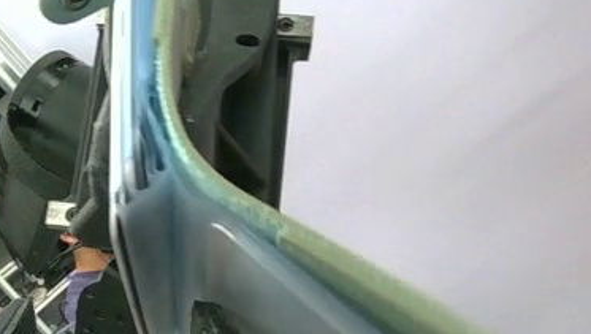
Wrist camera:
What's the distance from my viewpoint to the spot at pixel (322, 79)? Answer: Close to 24.7 in.
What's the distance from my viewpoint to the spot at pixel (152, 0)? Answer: Close to 5.1 in.
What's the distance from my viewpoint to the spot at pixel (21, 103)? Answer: Close to 12.2 in.
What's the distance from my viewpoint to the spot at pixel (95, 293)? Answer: Close to 13.1 in.
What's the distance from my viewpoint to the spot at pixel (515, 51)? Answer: Close to 22.6 in.
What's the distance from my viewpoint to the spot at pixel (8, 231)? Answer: Close to 30.2 in.
